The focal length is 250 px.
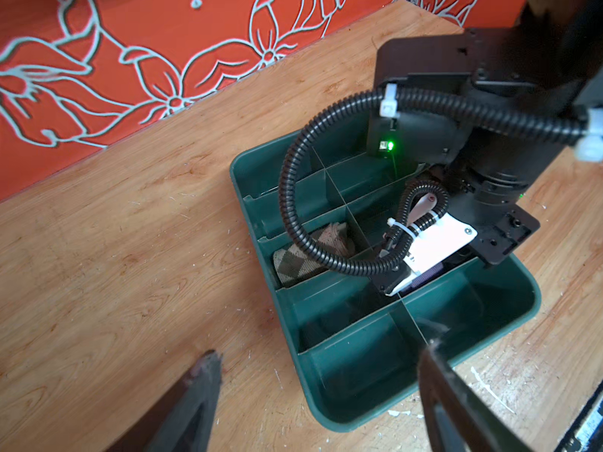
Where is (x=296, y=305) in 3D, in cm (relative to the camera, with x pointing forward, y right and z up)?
(32.1, -0.6, -9.3)

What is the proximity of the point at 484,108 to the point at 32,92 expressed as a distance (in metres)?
0.609

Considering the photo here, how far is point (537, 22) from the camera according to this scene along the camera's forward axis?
0.126 meters

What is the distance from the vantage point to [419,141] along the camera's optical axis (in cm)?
15.9

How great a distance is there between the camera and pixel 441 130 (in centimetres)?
15.1

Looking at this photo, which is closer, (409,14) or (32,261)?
(32,261)

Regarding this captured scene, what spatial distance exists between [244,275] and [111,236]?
0.226m

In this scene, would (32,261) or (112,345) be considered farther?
(32,261)

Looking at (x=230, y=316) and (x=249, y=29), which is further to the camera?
(x=249, y=29)

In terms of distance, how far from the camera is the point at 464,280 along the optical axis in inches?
12.19

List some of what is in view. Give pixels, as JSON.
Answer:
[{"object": "beige argyle sock", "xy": [300, 260]}]

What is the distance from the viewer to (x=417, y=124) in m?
0.151

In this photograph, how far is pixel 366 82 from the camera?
51.1 centimetres

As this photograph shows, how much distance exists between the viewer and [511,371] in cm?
27.2

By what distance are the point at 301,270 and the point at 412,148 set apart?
19.5 cm

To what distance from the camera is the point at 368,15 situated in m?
0.642

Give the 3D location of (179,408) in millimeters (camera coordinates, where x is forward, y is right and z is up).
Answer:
(72, -33, -46)

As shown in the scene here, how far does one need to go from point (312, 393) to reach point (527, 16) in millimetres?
282
